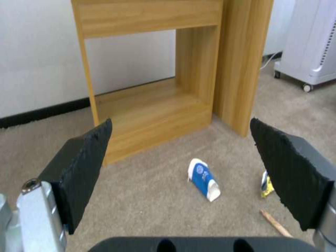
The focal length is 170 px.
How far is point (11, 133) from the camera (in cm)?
88.6
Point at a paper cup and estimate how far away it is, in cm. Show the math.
Position in the image: (203, 178)
Edges: (196, 187), (211, 172)
Span in the image = sqrt((211 - 196)**2 + (187 - 172)**2) = 21 px
Real span ~ 7.1 cm
Depth = focal length * real span / span in the image = 170 * 7.1 / 21 = 57.5 cm
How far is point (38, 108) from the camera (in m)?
0.95
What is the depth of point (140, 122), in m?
0.77
